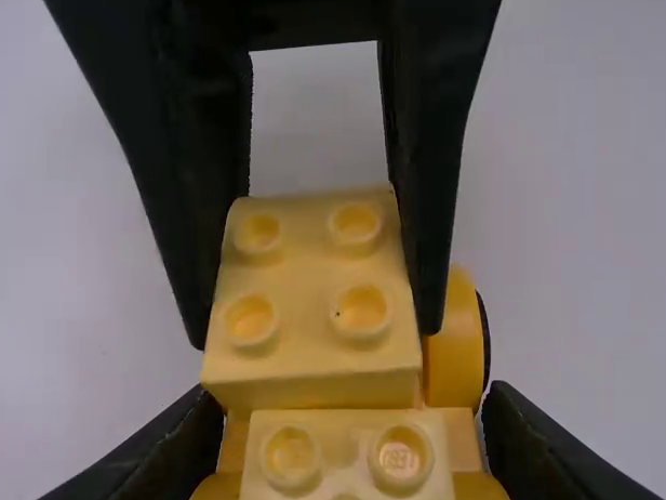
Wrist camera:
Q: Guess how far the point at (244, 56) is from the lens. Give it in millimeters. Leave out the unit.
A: 107
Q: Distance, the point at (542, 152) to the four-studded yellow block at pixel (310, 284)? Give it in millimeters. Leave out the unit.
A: 125
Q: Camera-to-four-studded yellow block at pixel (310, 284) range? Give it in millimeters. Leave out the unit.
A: 74
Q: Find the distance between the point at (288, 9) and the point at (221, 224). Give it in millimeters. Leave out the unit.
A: 59
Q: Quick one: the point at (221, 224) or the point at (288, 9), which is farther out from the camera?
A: point at (288, 9)
